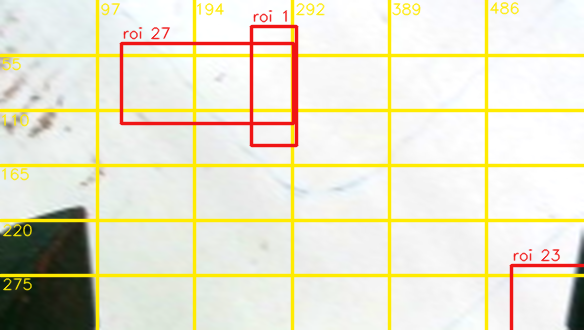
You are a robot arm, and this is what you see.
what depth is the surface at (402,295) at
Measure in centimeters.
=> 22.4
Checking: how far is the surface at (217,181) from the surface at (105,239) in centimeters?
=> 5.7
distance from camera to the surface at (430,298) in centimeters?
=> 22.2
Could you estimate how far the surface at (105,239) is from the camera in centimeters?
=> 23.8
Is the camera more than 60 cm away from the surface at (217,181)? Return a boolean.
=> false
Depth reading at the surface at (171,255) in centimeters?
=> 23.5
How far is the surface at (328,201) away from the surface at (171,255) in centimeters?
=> 7.2
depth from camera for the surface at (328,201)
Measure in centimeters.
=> 22.6
